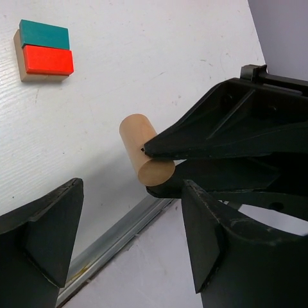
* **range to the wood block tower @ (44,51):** 10.4 in.
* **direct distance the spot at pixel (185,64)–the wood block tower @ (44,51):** 10.5 in.
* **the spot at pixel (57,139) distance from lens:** 12.1 in.
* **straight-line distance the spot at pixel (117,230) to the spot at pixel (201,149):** 10.3 in.
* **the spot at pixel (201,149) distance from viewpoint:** 5.5 in.
